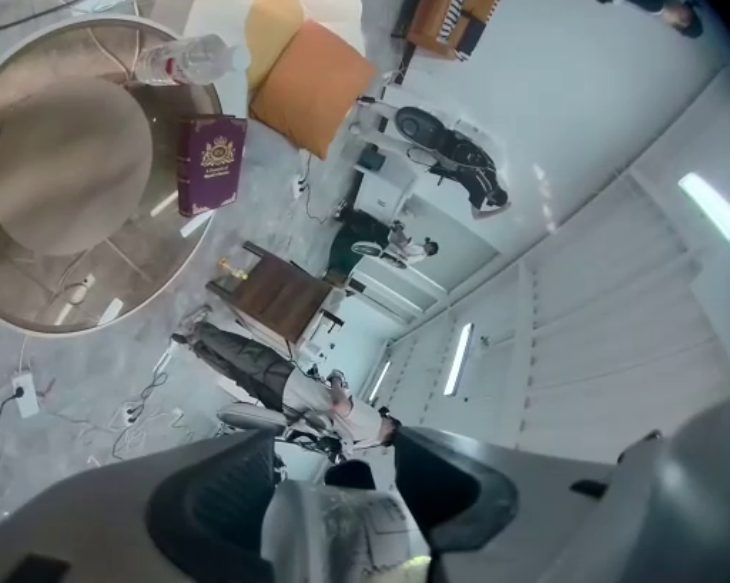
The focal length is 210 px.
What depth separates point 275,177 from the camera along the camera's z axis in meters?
1.427

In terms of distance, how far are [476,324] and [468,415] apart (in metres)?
1.627

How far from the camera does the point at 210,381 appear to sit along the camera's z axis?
1.865 meters

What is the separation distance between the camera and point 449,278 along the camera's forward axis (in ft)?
14.761

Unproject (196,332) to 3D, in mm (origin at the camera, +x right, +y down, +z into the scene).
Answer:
(-1168, 259, 1203)

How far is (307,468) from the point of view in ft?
12.754

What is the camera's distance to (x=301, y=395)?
3.711 feet

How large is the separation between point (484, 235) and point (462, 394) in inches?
97.86

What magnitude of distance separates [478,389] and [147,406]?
11.815 ft

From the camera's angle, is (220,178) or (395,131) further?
(395,131)

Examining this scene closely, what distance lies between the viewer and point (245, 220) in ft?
4.474

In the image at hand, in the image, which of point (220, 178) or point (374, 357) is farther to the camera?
point (374, 357)

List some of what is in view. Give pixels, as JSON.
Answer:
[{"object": "clear plastic bottle", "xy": [186, 57]}]

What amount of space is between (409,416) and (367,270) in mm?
3477

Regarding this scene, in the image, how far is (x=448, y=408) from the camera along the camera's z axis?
288.1 cm

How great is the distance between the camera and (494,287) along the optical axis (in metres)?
3.676

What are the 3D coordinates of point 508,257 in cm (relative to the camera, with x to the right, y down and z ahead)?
(242.6, -62.8, 340.4)

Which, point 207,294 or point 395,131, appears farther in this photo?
point 395,131
